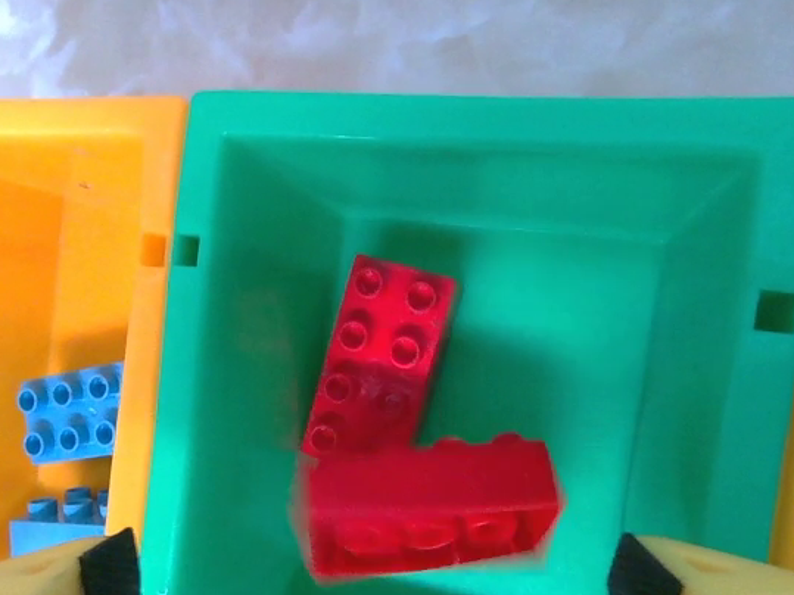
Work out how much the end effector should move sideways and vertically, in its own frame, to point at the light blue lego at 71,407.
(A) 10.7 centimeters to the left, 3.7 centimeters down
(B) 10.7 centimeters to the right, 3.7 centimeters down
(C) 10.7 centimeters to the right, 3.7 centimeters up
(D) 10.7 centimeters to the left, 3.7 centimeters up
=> A
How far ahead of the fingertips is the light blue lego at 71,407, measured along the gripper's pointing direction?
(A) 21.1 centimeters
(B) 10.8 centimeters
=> B
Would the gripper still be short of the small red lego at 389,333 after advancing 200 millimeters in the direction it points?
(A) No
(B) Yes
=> A
